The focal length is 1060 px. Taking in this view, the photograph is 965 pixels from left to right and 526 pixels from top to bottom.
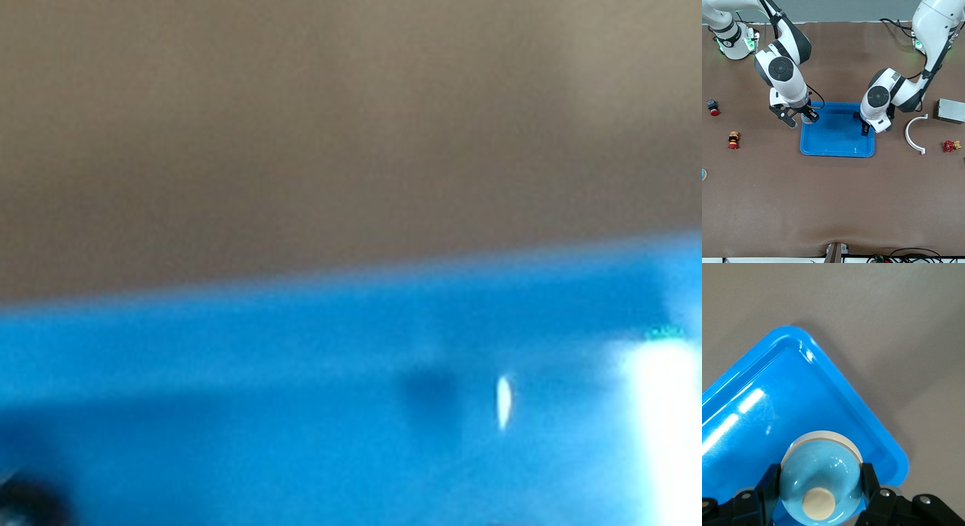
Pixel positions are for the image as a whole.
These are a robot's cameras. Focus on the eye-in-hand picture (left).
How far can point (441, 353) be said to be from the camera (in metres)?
0.151

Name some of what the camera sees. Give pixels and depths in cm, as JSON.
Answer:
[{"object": "tray", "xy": [318, 423], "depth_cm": 18.9}]

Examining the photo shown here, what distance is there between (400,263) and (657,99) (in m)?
0.049

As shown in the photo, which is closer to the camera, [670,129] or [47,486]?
[670,129]

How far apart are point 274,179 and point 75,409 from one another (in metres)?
0.057

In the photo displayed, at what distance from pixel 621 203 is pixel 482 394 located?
4.0 centimetres

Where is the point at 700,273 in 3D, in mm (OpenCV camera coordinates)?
(46, 1, 146)

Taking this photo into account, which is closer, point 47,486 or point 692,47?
point 692,47

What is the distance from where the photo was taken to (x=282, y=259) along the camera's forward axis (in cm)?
18.4

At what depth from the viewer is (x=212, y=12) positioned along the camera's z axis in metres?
0.174

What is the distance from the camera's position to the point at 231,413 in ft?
0.623

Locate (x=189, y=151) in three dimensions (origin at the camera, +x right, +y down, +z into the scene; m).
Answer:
(-0.028, -0.019, 0.180)

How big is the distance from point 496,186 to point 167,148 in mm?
56

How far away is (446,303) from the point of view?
0.150 metres

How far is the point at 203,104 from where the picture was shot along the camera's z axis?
0.585ft

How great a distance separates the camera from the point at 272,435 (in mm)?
190

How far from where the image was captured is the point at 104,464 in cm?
19.4
